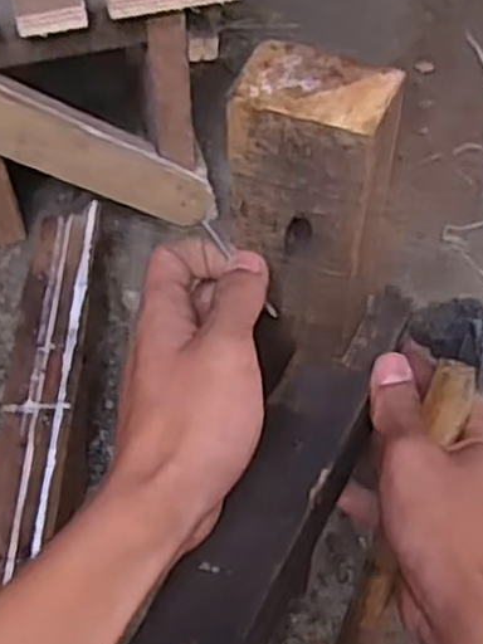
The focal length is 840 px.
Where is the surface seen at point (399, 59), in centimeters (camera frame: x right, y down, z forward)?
(19.8, -32.3, 113.5)

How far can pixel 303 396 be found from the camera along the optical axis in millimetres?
389

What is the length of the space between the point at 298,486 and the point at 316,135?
0.475ft

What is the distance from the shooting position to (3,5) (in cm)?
75.5

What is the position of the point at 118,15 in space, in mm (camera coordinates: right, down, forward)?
(-103, -251, 753)

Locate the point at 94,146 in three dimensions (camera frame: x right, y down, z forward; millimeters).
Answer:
(-141, -164, 845)

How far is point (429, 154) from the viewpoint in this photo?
102.6cm

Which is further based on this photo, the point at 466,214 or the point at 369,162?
the point at 466,214

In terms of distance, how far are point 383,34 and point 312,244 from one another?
2.866ft

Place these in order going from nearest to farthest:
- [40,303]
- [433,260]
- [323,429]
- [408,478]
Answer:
1. [408,478]
2. [323,429]
3. [40,303]
4. [433,260]

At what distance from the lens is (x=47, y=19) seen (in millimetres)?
720

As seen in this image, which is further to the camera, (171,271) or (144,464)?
(171,271)

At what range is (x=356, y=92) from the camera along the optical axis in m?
0.32

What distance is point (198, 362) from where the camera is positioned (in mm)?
315

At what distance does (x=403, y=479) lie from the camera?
340mm

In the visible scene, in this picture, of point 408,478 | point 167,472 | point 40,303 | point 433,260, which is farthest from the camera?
point 433,260

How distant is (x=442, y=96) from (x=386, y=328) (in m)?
0.75

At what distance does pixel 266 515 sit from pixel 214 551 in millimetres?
28

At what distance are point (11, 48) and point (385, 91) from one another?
20.64 inches

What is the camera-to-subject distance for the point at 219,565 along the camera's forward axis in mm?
340

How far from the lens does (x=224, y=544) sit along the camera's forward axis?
347 millimetres

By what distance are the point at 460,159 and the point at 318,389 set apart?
706mm

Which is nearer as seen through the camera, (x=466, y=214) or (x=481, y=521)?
(x=481, y=521)
